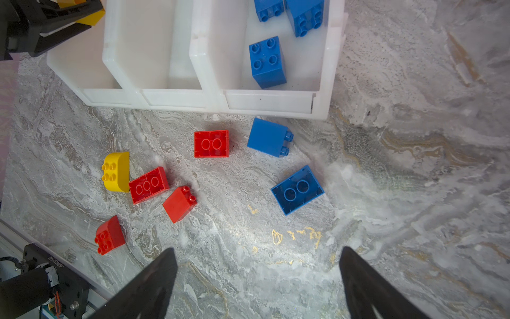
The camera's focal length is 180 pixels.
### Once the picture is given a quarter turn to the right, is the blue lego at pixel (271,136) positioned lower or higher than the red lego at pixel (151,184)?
Lower.

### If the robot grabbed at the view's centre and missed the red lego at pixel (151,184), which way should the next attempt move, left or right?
Left.

